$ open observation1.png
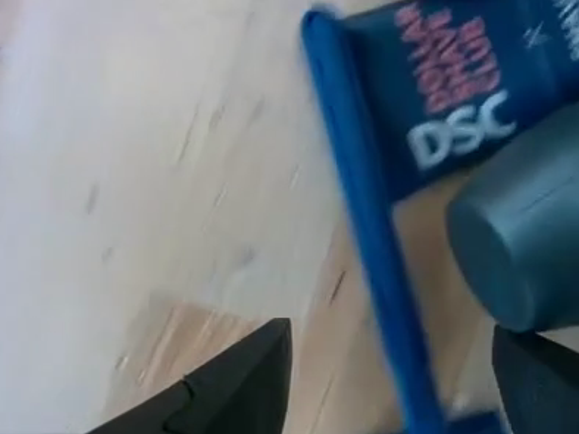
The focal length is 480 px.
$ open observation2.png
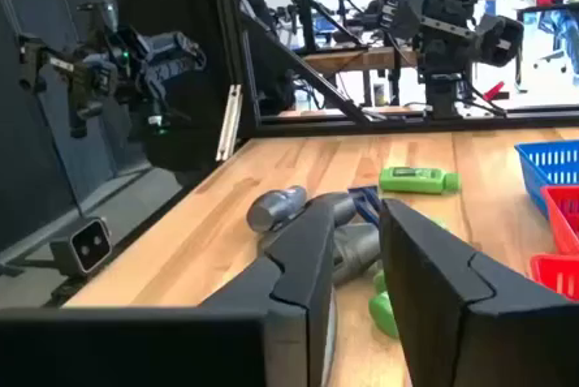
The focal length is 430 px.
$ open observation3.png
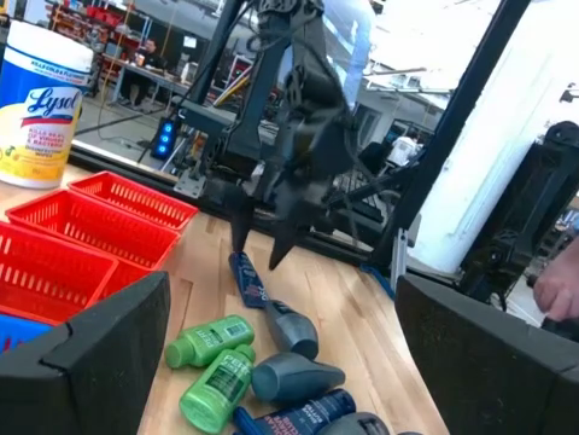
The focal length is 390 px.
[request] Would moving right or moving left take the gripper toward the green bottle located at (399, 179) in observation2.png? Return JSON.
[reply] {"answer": "right"}
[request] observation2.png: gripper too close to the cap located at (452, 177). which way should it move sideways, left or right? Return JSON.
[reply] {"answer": "left"}
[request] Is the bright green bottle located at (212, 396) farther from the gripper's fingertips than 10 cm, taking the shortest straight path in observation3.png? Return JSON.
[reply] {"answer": true}
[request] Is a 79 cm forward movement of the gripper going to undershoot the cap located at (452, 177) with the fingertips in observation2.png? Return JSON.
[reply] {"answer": false}
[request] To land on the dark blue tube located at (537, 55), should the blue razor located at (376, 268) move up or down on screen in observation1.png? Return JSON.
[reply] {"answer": "up"}
